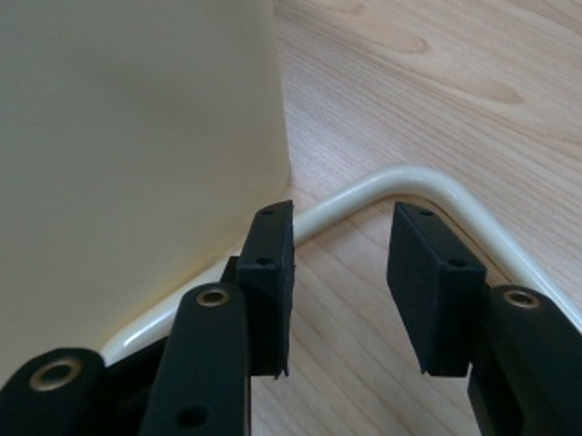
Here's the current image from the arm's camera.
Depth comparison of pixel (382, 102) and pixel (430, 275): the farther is pixel (382, 102).
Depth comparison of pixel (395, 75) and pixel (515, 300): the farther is pixel (395, 75).
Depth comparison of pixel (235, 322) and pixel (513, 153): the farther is pixel (513, 153).
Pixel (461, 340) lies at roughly 0.077 m from the camera.
